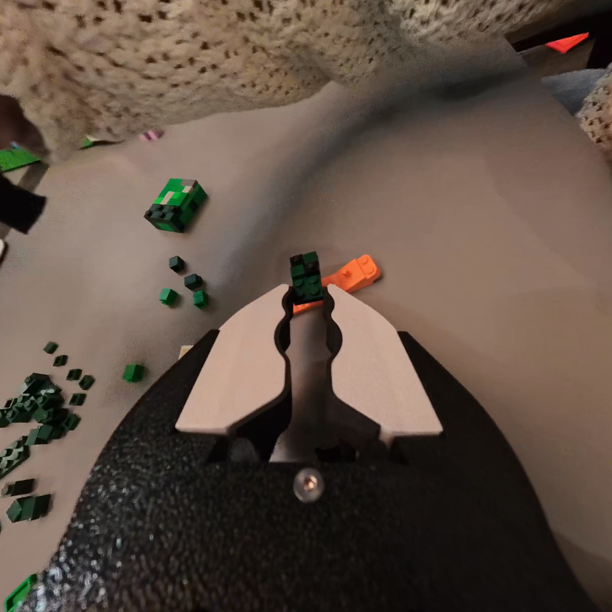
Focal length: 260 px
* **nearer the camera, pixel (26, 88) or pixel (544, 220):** pixel (26, 88)
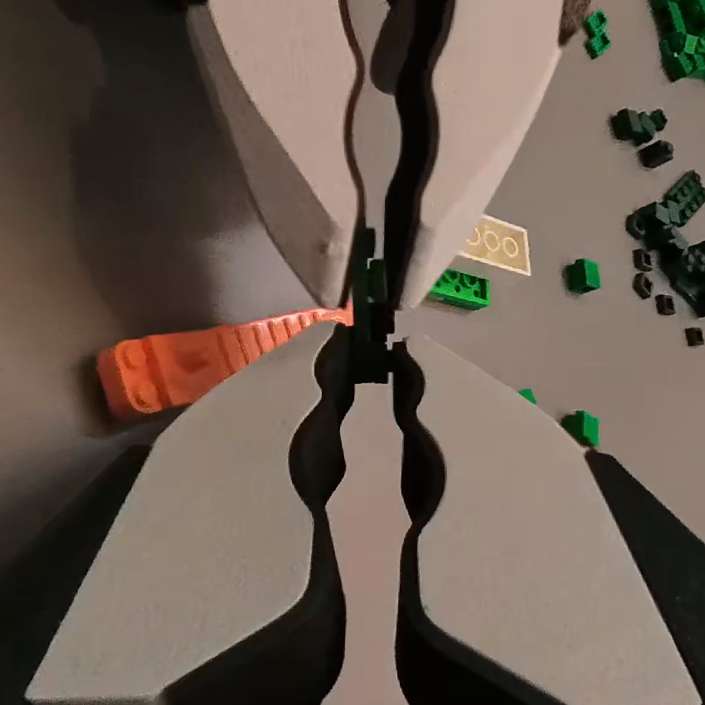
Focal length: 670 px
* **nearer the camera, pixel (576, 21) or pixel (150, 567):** pixel (150, 567)
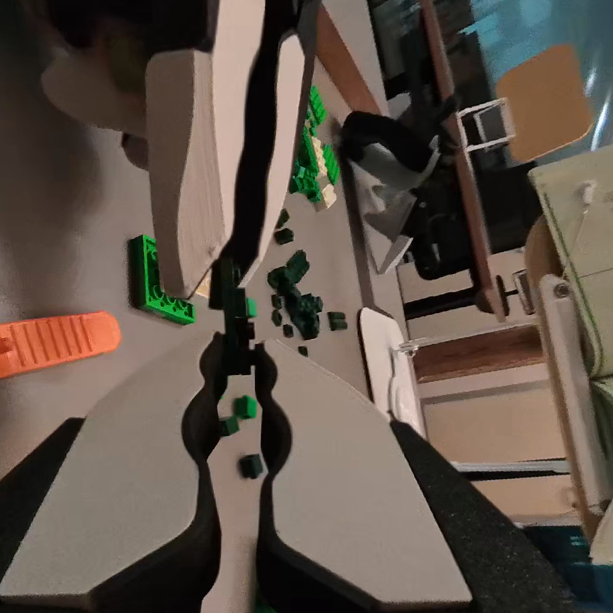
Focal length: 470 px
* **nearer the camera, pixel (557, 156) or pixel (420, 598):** pixel (420, 598)
